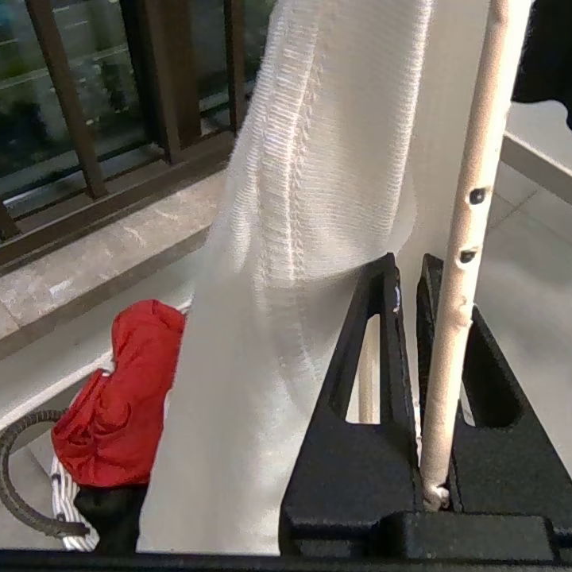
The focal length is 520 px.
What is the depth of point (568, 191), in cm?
149.4
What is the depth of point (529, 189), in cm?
153.2
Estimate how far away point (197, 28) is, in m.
0.768
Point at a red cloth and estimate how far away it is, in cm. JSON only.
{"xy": [105, 435], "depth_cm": 55.2}
